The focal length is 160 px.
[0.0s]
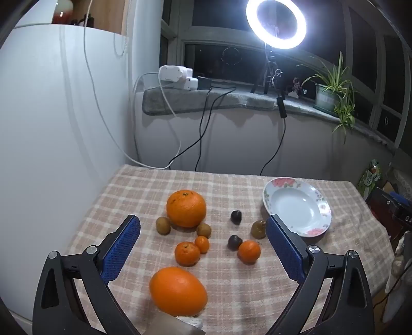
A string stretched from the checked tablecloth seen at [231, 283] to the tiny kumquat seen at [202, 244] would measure 8.2 centimeters.
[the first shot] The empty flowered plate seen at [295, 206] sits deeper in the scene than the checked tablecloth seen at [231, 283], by 12.9 centimeters.
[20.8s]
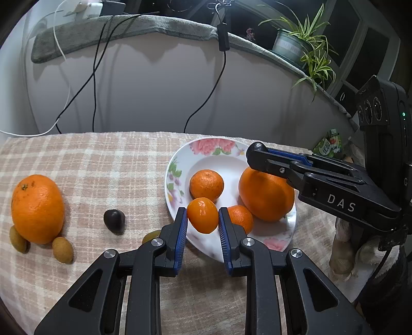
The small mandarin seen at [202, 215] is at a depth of 11.1 centimeters.
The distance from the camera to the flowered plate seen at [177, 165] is 18.2 centimeters.
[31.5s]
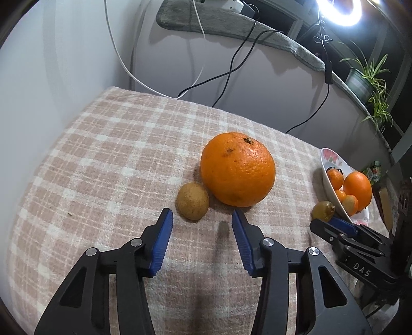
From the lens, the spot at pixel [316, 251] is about 5.8 centimeters away.
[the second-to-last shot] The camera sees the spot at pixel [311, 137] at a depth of 64.1 centimeters.
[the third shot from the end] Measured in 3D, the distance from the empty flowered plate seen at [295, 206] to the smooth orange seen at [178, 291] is 31.2 centimeters.
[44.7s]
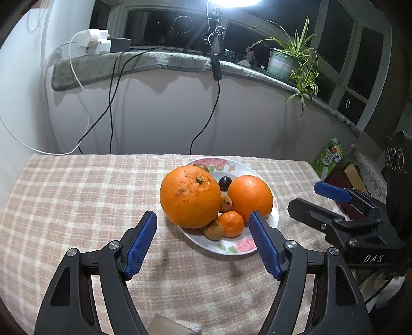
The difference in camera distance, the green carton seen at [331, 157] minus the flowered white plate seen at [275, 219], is 41.3 centimeters.
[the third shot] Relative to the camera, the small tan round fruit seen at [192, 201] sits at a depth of 11.9 centimeters.
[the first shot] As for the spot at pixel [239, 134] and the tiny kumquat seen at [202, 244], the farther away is the spot at pixel [239, 134].
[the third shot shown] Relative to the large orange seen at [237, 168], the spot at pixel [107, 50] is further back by 6.1 centimeters.
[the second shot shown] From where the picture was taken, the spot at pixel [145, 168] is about 20.2 centimeters away.
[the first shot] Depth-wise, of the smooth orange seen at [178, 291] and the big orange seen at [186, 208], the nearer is the smooth orange.
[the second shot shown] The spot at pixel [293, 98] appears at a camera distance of 43.4 centimeters.
